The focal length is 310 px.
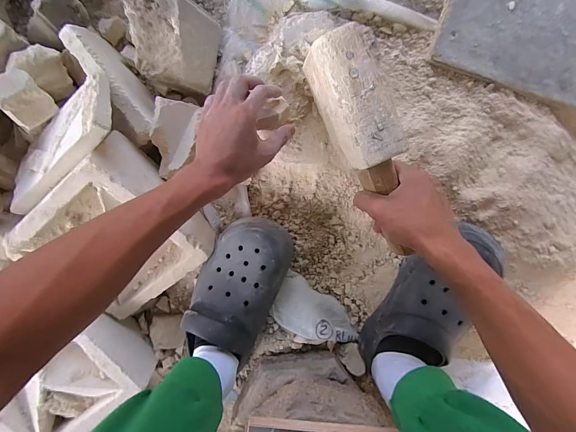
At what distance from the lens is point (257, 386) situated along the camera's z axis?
0.481 m

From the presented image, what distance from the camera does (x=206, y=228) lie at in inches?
18.18

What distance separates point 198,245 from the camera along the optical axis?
427 millimetres

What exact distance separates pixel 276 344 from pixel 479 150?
40.6 centimetres

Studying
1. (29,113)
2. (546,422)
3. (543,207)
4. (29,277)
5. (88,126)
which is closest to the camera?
(29,277)

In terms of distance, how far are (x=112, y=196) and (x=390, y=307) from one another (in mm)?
396

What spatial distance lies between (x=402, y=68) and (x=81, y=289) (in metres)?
0.445

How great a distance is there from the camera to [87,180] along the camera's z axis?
0.351m

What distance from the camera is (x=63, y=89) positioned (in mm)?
429

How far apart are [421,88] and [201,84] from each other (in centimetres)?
30.4

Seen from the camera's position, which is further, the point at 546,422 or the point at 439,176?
the point at 439,176

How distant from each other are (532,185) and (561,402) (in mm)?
263

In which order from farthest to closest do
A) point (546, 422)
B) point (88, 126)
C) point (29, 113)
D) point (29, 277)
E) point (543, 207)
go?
point (543, 207) → point (29, 113) → point (88, 126) → point (546, 422) → point (29, 277)

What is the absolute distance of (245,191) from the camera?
1.555ft

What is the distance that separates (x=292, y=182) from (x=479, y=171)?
25.7 centimetres

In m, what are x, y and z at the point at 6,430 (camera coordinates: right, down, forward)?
(-0.403, 0.307, 0.442)

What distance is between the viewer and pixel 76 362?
0.441 metres

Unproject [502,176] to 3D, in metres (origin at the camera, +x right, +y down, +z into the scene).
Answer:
(0.281, -0.052, 0.418)

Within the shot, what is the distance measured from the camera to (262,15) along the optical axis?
0.442 m

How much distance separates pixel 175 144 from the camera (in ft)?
1.356

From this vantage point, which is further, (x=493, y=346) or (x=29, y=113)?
(x=29, y=113)

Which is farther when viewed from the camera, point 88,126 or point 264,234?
point 264,234

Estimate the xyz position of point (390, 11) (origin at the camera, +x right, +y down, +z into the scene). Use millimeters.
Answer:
(141, -282, 421)
